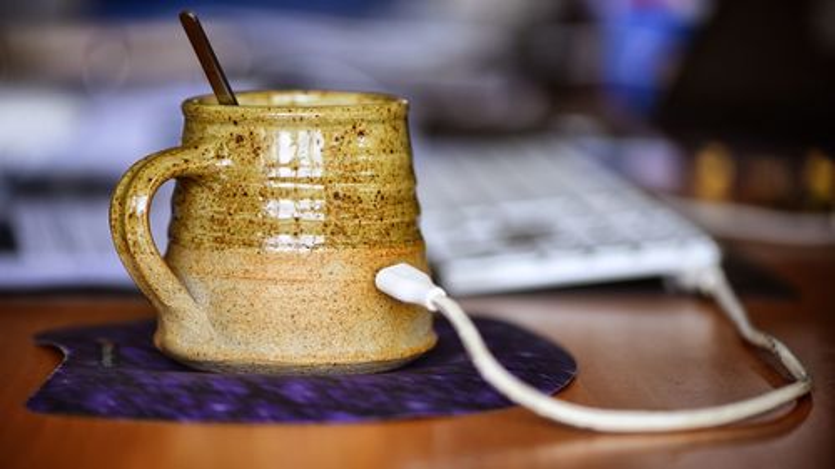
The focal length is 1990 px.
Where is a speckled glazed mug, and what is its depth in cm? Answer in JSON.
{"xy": [281, 236], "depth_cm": 67.3}
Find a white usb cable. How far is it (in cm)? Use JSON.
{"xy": [607, 418], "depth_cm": 62.8}
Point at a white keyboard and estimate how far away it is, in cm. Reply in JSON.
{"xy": [543, 221], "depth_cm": 96.8}
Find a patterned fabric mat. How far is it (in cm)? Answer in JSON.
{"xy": [283, 399], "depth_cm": 64.7}
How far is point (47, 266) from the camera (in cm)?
87.6
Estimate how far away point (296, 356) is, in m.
0.67
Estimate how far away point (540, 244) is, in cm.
92.4
